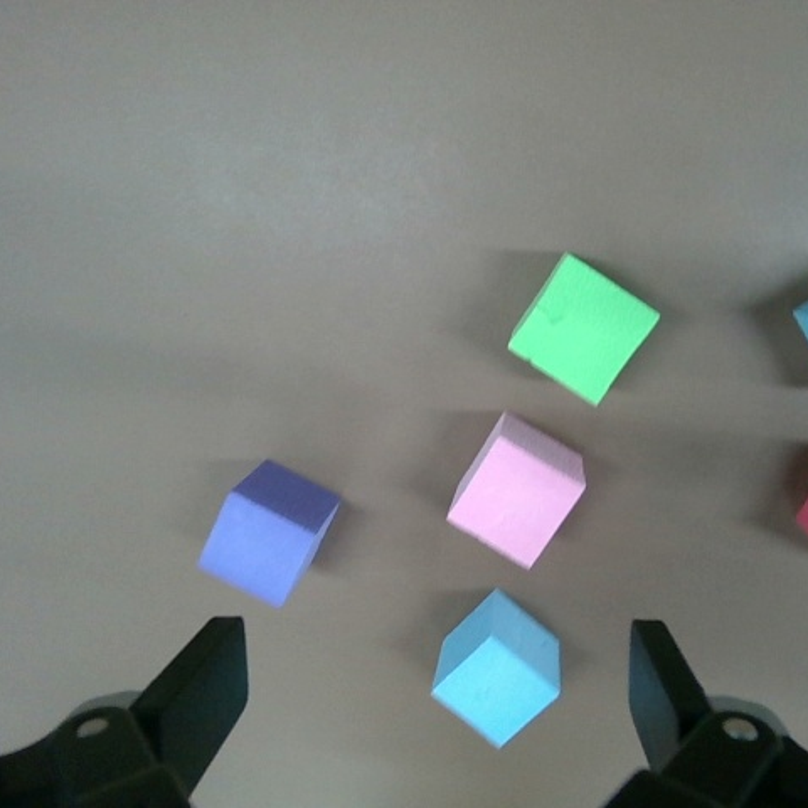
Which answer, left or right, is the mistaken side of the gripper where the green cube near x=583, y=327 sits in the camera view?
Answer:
left
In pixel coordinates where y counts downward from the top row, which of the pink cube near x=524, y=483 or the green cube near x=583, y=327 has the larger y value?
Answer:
the pink cube
